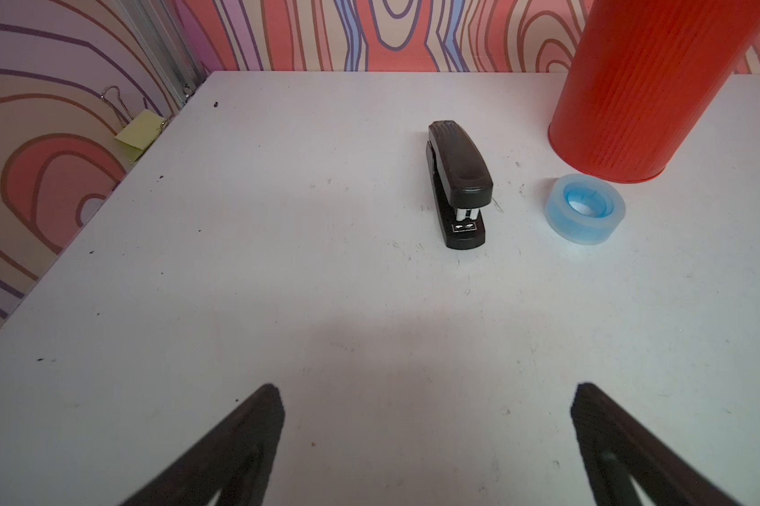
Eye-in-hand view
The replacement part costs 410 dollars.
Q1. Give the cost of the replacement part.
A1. 410 dollars

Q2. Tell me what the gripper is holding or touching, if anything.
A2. The gripper isn't holding or touching anything.

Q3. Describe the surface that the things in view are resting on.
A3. They are on a white tabletop with small dark specks and marks.

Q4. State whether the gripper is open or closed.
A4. It is open.

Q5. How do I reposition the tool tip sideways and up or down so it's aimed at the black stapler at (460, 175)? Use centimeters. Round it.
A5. 2 cm right and 3 cm up, roughly.

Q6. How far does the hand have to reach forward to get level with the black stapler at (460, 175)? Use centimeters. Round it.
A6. Roughly 12 cm.

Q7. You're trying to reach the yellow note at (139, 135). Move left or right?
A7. My answer: left.

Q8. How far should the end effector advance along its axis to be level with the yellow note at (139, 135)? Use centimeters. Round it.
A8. The yellow note at (139, 135): 25 cm.

